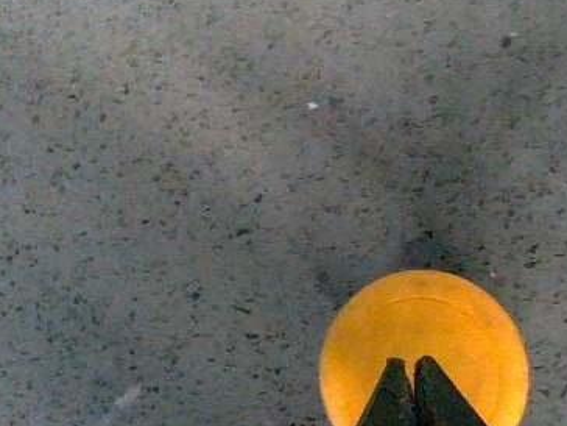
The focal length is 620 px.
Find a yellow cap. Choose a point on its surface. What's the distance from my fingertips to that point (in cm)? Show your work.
Where the fingertips would meet: pixel (410, 376), depth: about 10.0 cm
Yellow cap: pixel (408, 315), depth: about 11.4 cm
Forward = object depth - fingertip depth = 11.4 - 10.0 = 1.4 cm
Right of the fingertips: about 0.1 cm
Down from the fingertips: about -0.8 cm
Distance = sqrt(forward^2 + right^2 + down^2) = sqrt(1.4^2 + 0.1^2 + (-0.8)^2) = 1.6 cm
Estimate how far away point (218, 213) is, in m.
0.192
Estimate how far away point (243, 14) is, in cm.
19.9
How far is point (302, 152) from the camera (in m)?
0.191
